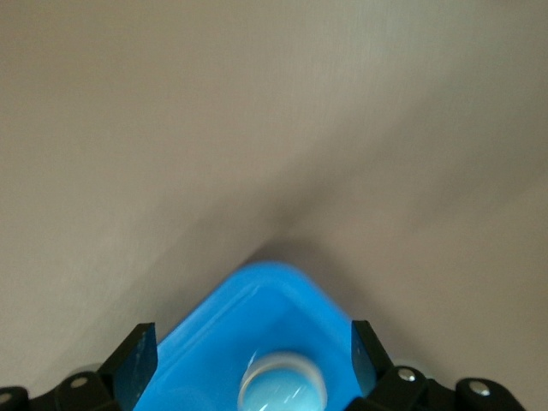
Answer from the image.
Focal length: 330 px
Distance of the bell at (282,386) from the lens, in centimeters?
~22.8 cm
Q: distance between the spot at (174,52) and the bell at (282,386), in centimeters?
~23.8 cm
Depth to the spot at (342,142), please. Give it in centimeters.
~22.6 cm
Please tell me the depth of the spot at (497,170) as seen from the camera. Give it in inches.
~9.0 in
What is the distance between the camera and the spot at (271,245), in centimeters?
~23.8 cm
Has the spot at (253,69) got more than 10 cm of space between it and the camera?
yes
